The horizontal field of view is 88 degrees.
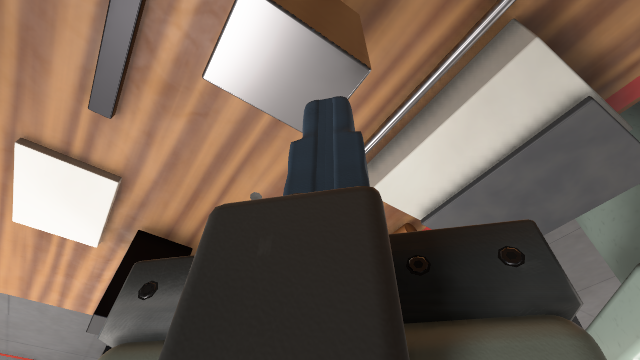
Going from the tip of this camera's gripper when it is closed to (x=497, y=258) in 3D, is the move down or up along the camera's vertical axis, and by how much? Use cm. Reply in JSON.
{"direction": "down", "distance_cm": 4.2}

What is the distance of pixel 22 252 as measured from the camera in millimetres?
580

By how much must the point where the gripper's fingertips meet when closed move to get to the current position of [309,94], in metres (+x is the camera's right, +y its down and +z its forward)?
(-0.012, -0.025, 0.041)

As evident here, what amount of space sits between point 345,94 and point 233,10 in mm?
75

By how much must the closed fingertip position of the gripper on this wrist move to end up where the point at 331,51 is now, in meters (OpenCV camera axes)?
(0.001, -0.043, 0.024)

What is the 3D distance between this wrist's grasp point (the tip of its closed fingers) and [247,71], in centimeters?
6.7

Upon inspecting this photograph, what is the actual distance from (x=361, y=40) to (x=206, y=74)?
0.099 m

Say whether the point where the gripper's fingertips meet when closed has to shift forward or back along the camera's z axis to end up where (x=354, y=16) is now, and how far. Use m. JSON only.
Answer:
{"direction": "forward", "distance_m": 0.088}

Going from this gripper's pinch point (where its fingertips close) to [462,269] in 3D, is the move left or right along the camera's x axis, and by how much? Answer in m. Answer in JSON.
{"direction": "right", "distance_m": 0.023}

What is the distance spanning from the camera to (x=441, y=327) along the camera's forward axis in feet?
0.191

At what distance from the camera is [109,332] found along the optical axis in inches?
2.77

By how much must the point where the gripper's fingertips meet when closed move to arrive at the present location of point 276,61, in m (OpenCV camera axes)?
(-0.030, -0.040, 0.028)

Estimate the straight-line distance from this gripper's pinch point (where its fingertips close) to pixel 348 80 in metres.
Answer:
0.048

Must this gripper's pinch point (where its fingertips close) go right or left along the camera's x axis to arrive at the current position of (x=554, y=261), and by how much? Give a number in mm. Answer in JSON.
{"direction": "right", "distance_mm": 39}

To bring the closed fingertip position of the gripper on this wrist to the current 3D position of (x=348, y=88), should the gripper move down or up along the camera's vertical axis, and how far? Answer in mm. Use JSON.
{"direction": "up", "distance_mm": 27}

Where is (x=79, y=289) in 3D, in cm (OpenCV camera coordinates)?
(-48.4, 22.1, 66.6)

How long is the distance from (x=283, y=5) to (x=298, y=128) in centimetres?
7.2

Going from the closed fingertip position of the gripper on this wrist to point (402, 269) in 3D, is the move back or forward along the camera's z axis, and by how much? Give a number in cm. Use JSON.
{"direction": "back", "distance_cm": 8.9}

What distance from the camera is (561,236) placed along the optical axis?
1695 millimetres

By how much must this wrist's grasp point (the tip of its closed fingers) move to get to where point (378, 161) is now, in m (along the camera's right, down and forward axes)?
(0.066, 0.004, 0.248)
